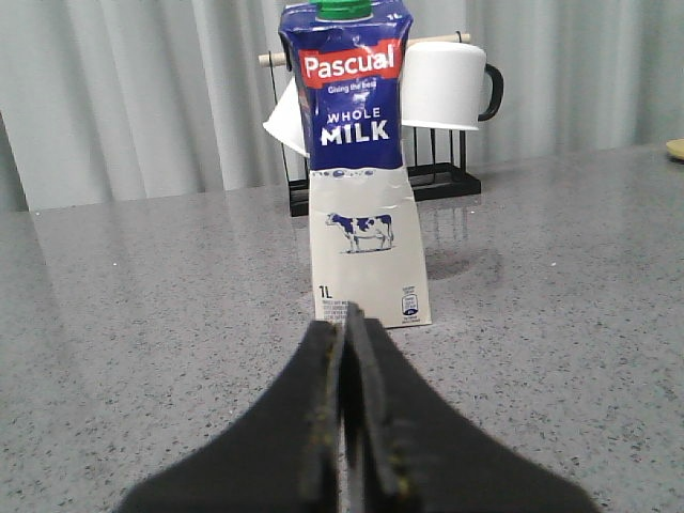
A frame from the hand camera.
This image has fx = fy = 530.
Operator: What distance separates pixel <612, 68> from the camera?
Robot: 752 millimeters
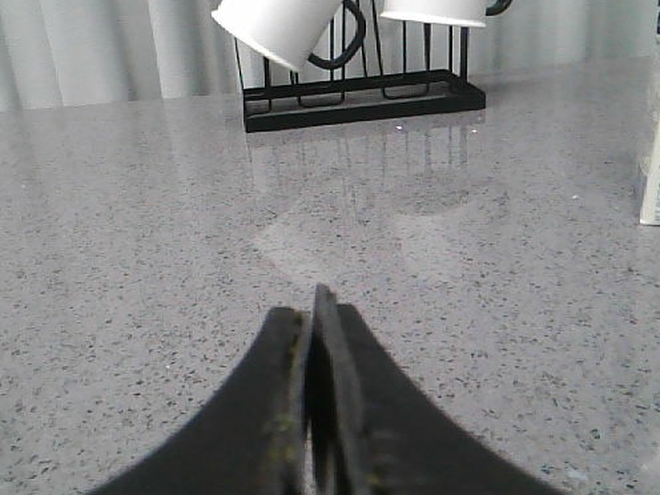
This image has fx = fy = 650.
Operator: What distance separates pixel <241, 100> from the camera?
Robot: 715 millimeters
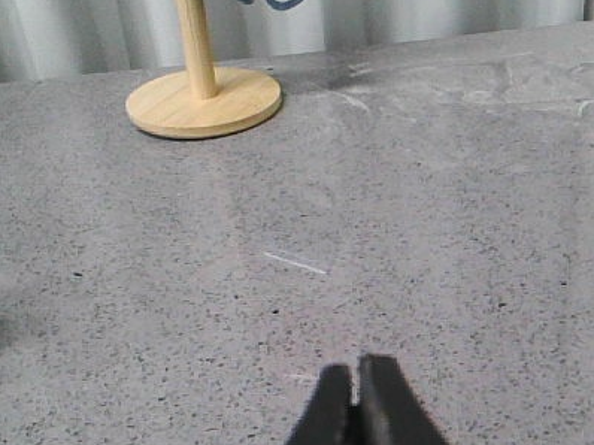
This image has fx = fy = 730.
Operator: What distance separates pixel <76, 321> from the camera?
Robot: 383 millimeters
